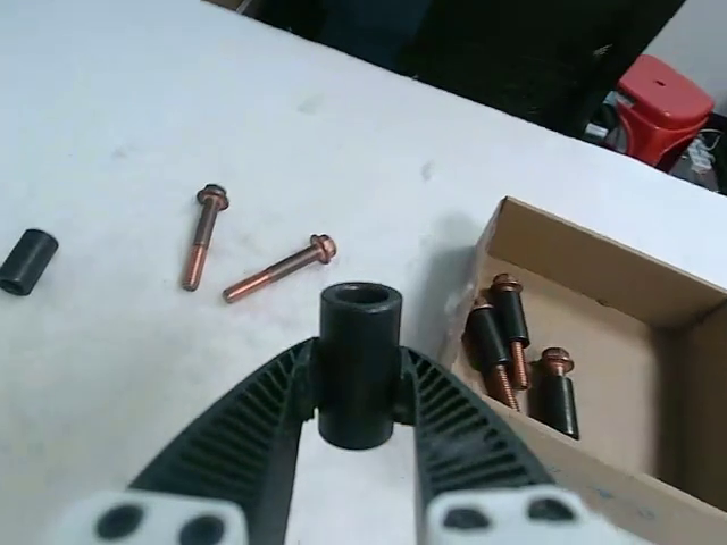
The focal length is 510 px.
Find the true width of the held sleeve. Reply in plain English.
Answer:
That'd be about 2.0 cm.
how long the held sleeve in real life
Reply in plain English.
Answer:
It's about 4.3 cm long.
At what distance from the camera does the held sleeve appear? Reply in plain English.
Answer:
Maybe 12.2 cm.
